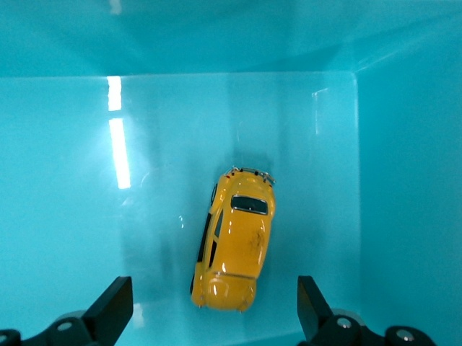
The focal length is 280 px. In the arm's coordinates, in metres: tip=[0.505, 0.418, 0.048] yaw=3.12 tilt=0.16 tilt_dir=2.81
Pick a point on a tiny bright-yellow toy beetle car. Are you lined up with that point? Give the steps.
Tiny bright-yellow toy beetle car: pixel (234, 241)
Going straight down, the gripper lands at: (214, 273)
Error right in the picture ≈ 0.014 m
Error up in the picture ≈ 0.020 m
Picture right, in the arm's axes = (cos(yaw), sin(yaw)) = (cos(3.12), sin(3.12)) = (-1.000, 0.022)
Picture up, in the arm's axes = (-sin(yaw), cos(yaw)) = (-0.022, -1.000)
Move = error right · picture right + error up · picture up = 0.014 · (-1.000, 0.022) + 0.020 · (-0.022, -1.000) = (-0.014, -0.020) m
New position = tip + move = (0.505, 0.418) + (-0.014, -0.020) = (0.491, 0.398) m
Distance to move = √((-0.014)² + (-0.020)²) = 0.024 m
Lined up (within 0.02 m)? 0.024 ≥ 0.02, so no
